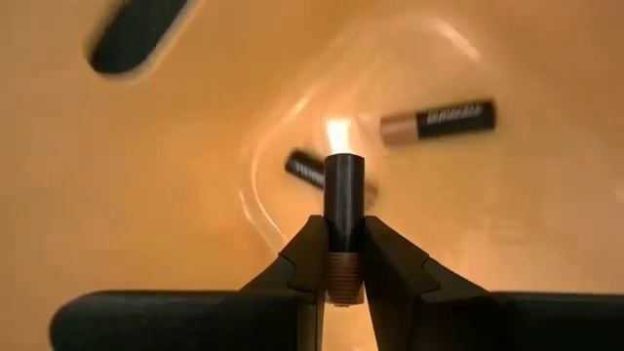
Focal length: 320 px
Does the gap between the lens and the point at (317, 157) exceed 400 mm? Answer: No
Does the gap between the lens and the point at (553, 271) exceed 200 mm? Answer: No
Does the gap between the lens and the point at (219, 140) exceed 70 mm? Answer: Yes
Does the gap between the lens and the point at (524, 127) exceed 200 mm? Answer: No
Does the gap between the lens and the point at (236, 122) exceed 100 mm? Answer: Yes
